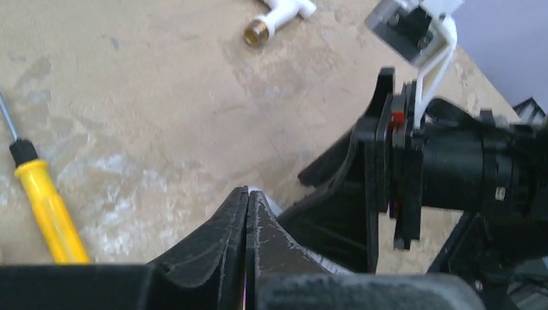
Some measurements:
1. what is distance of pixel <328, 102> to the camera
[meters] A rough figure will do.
0.39 meters, roughly.
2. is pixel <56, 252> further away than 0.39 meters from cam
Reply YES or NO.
NO
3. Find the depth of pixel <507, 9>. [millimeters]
Roughly 557 millimeters from the viewpoint.
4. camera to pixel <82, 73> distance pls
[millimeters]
282 millimeters from the camera.
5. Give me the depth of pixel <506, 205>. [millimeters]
Looks like 209 millimeters.
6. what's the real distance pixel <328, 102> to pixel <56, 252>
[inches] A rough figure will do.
Best guess: 11 inches.
